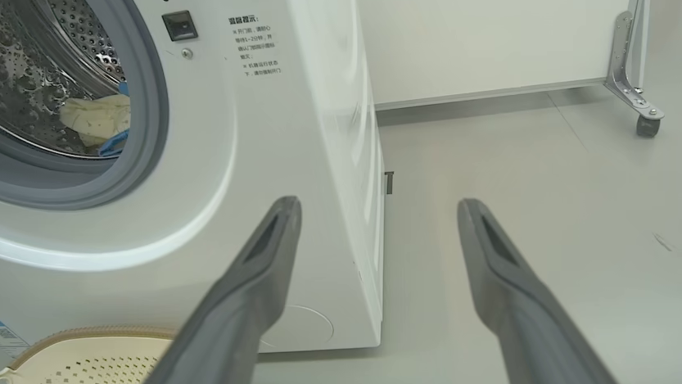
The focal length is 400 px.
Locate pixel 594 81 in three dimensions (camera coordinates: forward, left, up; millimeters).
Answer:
(872, -573, 249)

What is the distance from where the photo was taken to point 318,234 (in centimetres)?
38.5

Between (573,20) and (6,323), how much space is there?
1.069 m

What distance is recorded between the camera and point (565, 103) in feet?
3.006

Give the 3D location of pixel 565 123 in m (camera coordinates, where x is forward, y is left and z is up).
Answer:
(0.856, -0.490, 0.150)

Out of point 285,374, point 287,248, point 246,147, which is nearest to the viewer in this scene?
point 287,248

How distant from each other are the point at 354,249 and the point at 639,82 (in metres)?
0.878

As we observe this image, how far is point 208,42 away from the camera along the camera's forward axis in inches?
11.32

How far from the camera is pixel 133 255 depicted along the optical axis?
0.434 metres

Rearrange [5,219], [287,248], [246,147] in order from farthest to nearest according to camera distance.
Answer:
[5,219], [246,147], [287,248]

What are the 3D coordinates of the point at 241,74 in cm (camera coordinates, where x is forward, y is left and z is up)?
(28.7, 7.1, 8.4)

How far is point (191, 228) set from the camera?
1.310 feet

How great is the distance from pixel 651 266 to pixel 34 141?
0.799 m

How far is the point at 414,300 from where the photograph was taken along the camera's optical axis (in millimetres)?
580

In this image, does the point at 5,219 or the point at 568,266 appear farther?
the point at 568,266

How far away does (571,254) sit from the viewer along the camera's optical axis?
23.16 inches

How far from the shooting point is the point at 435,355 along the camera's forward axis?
0.511 m

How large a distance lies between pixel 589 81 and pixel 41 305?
1060mm

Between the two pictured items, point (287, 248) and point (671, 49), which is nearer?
point (287, 248)

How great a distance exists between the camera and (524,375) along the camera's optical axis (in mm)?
67

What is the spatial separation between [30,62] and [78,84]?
7.1 centimetres

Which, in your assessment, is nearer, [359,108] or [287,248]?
[287,248]

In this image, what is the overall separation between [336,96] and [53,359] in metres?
0.444
